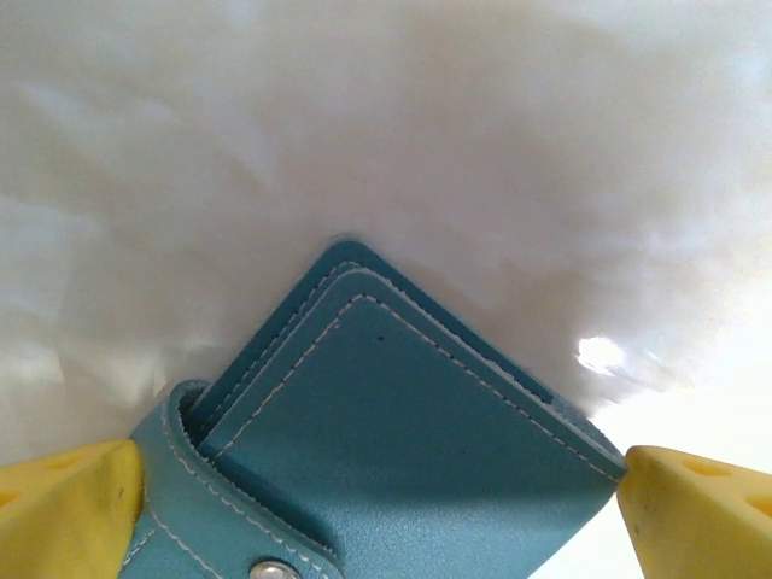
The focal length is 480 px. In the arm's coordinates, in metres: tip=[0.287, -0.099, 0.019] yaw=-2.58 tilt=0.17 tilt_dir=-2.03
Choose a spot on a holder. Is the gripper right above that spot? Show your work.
Holder: at (398, 471)
Where the gripper would land: (382, 466)
Offset right in the picture ≈ 0.002 m
Offset up in the picture ≈ 0.008 m
Picture right, in the arm's axes = (cos(yaw), sin(yaw)) = (cos(-2.58), sin(-2.58)) = (-0.846, -0.533)
Picture up, in the arm's axes = (-sin(yaw), cos(yaw)) = (0.533, -0.846)
Move = offset right × picture right + offset up × picture up = 0.002 × (-0.846, -0.533) + 0.008 × (0.533, -0.846) = (0.003, -0.008) m
New position = tip + move = (0.287, -0.099) + (0.003, -0.008) = (0.290, -0.107) m
Length of the move = √(0.003² + (-0.008)²) = 0.009 m
Lined up (within 0.02 m)? 0.009 < 0.02, so yes
